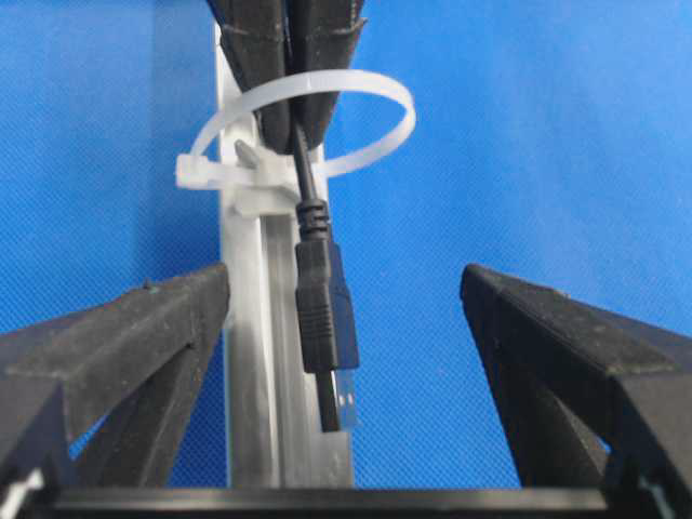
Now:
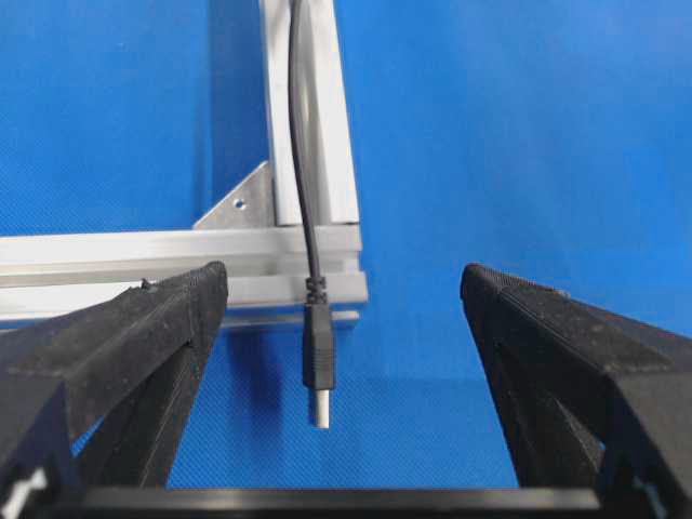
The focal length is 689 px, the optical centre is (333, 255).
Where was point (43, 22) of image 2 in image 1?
out of view
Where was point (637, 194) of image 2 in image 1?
out of view
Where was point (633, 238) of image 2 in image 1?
out of view
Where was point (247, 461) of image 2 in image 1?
out of view
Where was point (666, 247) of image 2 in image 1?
out of view
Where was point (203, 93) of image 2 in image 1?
hidden
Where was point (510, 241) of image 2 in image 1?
out of view
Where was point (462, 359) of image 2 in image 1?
out of view
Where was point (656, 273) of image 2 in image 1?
out of view
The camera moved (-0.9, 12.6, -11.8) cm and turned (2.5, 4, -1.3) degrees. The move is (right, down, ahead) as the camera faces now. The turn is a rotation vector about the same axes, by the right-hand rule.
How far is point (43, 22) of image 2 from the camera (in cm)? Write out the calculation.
In image 1: out of view, so can't triangulate
Depth: about 29.6 cm
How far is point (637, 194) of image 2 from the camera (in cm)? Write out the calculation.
In image 1: out of view, so can't triangulate
Depth: about 30.1 cm
